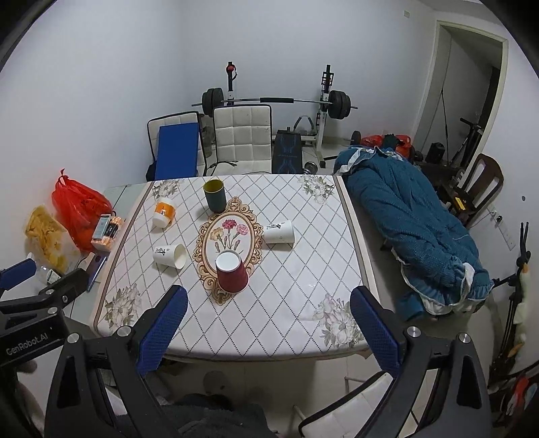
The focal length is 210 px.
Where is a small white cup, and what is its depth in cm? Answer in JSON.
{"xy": [276, 233], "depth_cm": 61.6}
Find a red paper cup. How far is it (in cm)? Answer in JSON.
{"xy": [232, 279], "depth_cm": 50.3}
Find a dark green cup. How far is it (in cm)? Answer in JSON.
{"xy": [214, 189], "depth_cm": 70.6}
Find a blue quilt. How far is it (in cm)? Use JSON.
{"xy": [437, 251], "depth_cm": 91.7}
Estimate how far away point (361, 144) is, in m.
2.208
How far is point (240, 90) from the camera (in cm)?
197.5
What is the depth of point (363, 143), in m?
2.189
